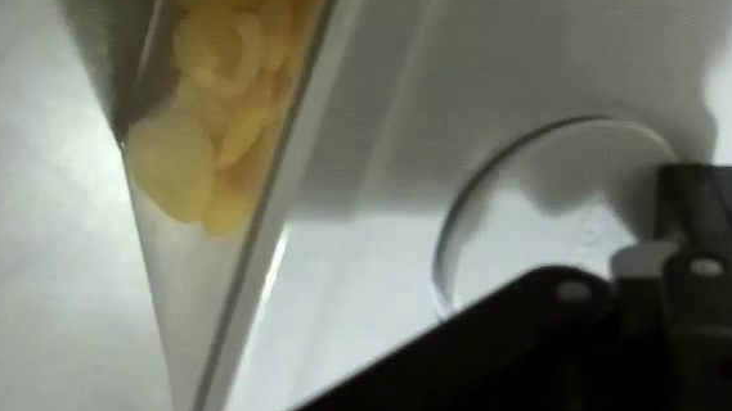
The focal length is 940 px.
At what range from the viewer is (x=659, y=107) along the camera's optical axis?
0.520 feet

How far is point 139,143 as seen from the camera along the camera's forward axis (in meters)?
0.268

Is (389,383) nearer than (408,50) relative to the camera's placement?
Yes

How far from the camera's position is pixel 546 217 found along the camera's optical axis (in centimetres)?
15.9

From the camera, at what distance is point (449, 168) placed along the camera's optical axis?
0.154 m

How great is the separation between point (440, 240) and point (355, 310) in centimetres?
1.8

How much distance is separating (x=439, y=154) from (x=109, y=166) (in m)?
0.175

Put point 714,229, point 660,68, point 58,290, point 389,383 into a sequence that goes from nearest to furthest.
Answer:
point 389,383 < point 714,229 < point 660,68 < point 58,290

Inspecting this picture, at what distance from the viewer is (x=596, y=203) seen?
0.160 meters

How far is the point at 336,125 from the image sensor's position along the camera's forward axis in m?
0.145

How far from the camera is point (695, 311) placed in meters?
0.112

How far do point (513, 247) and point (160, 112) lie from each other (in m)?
0.138

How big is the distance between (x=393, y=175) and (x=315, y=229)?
0.015 meters

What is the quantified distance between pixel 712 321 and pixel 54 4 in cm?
22.1

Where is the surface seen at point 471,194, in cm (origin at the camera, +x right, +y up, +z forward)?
(1.7, 0.2, 15.5)

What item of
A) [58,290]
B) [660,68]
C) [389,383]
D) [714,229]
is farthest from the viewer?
[58,290]

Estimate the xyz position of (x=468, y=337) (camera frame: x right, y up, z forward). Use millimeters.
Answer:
(12, -15, 111)

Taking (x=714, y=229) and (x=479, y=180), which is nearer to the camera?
(x=714, y=229)

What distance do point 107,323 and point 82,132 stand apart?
0.069m

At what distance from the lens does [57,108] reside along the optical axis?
290mm

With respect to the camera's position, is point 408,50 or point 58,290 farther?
point 58,290

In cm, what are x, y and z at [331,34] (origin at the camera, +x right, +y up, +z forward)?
(-0.5, 2.5, 14.0)

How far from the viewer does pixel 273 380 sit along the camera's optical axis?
16.6 centimetres
